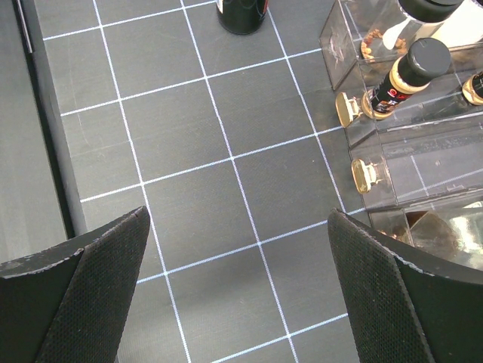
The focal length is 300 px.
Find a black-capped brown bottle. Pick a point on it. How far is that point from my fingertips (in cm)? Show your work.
Where the fingertips would meet: at (237, 217), depth ≈ 14.9 cm
Black-capped brown bottle: at (240, 17), depth ≈ 35.4 cm
Forward = object depth - fingertip depth = 35.4 - 14.9 = 20.5 cm
Right of the fingertips ≈ 0.0 cm
Down from the fingertips ≈ -21.5 cm
Total distance = sqrt(forward^2 + right^2 + down^2) = sqrt(20.5^2 + 0.0^2 + (-21.5)^2) = 29.7 cm
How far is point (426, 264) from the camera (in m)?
0.081
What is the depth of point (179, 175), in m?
0.345
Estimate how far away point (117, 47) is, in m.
0.370
